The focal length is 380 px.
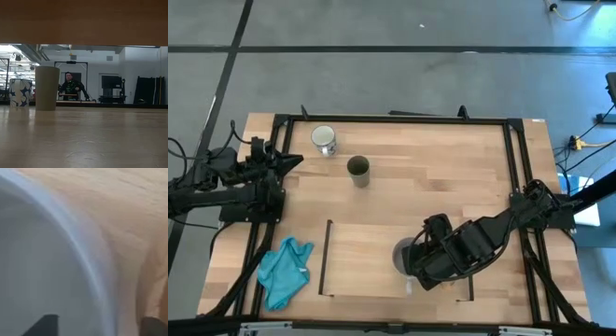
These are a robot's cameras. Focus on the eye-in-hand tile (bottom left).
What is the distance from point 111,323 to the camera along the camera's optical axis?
10.1 cm

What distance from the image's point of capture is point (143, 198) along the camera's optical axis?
0.613ft

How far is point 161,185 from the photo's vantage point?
0.606 feet

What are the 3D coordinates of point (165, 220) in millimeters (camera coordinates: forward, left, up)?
(186, -39, 15)

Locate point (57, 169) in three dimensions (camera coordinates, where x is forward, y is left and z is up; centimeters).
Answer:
(19.2, 1.4, 4.1)

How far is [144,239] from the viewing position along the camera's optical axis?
18.9cm

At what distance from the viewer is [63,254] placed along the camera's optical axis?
0.614 feet

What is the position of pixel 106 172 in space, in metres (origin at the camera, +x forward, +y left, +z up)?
(0.188, -0.011, 0.039)

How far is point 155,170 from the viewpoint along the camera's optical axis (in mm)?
184

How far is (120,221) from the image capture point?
0.190m

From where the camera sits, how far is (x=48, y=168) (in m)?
0.193

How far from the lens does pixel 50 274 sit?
18.9 cm
